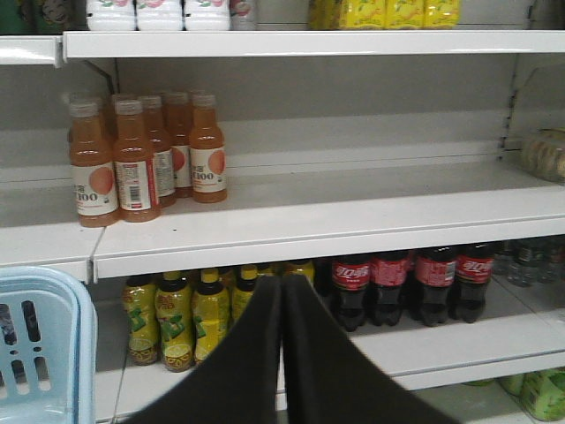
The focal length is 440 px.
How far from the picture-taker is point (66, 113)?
865 millimetres

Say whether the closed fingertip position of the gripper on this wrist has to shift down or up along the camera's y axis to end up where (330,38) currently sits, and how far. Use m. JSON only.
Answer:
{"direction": "up", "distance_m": 0.237}

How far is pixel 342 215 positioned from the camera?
0.764 meters

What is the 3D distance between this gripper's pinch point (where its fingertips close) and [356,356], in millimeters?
44

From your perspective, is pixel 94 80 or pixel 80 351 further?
pixel 94 80

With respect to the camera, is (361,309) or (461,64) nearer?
(361,309)

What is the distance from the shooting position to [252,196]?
0.846 meters

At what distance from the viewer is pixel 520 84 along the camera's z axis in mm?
1019

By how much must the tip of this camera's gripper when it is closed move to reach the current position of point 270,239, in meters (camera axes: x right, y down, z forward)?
(-0.014, 0.033, 0.552)

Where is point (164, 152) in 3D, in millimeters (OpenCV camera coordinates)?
(-200, -82, 760)

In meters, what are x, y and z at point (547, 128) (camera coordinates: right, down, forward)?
(0.655, -0.174, 1.073)

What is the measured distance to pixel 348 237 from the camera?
2.257 feet

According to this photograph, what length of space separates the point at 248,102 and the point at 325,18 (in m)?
0.245

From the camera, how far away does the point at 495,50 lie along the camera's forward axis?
612mm

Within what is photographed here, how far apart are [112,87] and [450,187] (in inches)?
27.73

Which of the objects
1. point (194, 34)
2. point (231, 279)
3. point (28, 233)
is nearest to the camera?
point (194, 34)

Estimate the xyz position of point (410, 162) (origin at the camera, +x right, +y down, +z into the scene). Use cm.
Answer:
(30.8, -8.6, 103.5)

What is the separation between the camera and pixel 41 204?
2.639 feet

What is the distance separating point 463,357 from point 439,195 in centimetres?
32.1

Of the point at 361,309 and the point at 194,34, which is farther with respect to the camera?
the point at 361,309

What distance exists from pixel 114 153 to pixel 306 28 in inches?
18.11

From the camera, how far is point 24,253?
2.082 feet

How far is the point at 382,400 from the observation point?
0.210 ft

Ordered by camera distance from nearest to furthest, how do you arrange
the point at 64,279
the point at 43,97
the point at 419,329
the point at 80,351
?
the point at 80,351 → the point at 64,279 → the point at 43,97 → the point at 419,329

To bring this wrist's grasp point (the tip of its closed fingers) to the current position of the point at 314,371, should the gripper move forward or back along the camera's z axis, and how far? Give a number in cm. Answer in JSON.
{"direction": "back", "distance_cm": 4.8}

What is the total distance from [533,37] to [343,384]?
27.50 inches

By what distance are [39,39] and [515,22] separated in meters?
0.924
